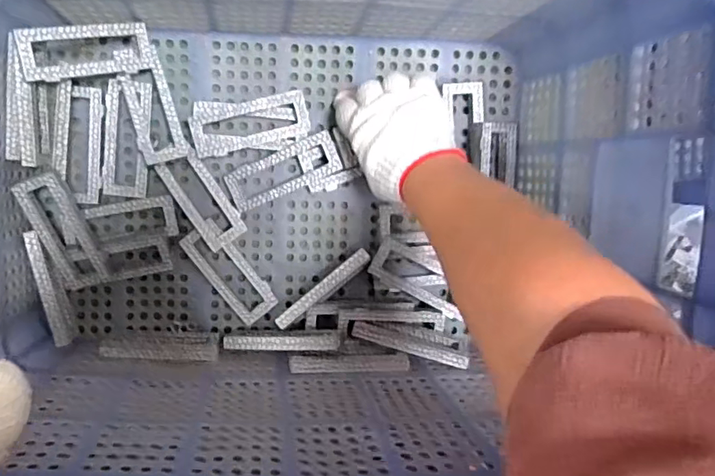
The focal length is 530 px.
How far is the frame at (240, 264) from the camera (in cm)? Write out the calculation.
Edges: (190, 230), (264, 316)
True span ≈ 11.7 cm
Span in the image = √((264 - 190)² + (316 - 230)²) = 113 px
Depth = focal length · true span / span in the image = 530 · 11.7 / 113 = 54.9 cm
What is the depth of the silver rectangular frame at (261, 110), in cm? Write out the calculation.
Edges: (190, 132), (309, 117)
True span ≈ 11.7 cm
Span in the image = √((309 - 190)² + (132 - 117)²) = 120 px
Depth = focal length · true span / span in the image = 530 · 11.7 / 120 = 51.7 cm
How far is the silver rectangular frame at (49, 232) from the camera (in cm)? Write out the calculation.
Edges: (31, 176), (94, 285)
True span ≈ 11.9 cm
Span in the image = √((94 - 31)² + (285 - 176)²) = 126 px
Depth = focal length · true span / span in the image = 530 · 11.9 / 126 = 50.1 cm
